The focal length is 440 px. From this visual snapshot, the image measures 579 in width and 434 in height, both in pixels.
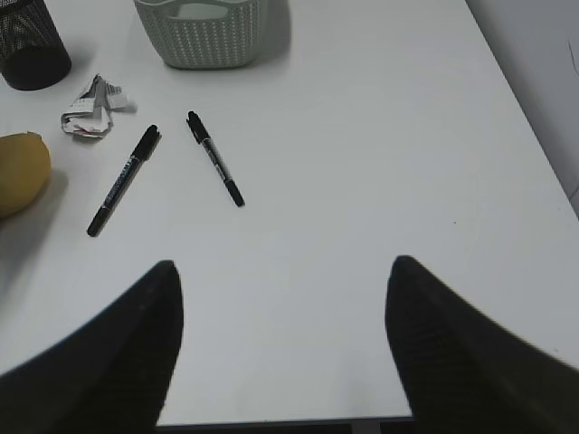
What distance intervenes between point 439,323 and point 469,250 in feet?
1.044

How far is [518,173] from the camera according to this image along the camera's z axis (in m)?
0.432

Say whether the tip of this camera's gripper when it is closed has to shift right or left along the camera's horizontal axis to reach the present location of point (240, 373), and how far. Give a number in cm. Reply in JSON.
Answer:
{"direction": "left", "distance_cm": 3.6}

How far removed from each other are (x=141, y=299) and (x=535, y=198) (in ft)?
1.343

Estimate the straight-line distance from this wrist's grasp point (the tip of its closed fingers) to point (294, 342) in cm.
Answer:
22.8

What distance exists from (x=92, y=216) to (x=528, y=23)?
50.5cm

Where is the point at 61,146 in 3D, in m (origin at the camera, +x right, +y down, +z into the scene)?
(-0.238, -0.056, 0.462)

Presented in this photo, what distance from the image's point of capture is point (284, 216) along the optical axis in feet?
1.326

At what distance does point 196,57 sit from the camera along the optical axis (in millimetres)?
513

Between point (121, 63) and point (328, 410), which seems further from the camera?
point (121, 63)

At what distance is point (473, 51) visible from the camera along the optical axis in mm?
547

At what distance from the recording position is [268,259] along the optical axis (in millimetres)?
377

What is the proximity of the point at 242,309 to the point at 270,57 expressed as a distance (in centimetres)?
32.9

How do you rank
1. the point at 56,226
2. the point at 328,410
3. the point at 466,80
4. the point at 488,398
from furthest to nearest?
the point at 466,80 > the point at 56,226 > the point at 328,410 > the point at 488,398

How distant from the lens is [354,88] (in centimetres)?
51.1

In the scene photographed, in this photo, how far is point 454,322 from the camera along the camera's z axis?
8.6 cm

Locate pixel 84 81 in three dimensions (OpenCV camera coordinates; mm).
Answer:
(-242, -139, 524)

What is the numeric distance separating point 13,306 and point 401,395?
1.001ft

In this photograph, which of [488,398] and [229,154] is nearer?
[488,398]

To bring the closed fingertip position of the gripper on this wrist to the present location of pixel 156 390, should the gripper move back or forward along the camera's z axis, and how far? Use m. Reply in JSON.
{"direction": "back", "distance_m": 0.022}

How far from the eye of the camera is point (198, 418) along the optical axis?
1.000ft

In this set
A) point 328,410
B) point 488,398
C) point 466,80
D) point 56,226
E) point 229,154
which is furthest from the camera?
point 466,80

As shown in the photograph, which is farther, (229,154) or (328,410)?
(229,154)

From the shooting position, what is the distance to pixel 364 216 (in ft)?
1.322

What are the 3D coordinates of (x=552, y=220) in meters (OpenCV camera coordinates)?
(0.232, 0.018, 0.398)

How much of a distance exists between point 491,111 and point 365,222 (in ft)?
0.682

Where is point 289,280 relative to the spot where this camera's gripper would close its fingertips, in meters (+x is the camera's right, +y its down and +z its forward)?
(-0.001, 0.041, 0.244)
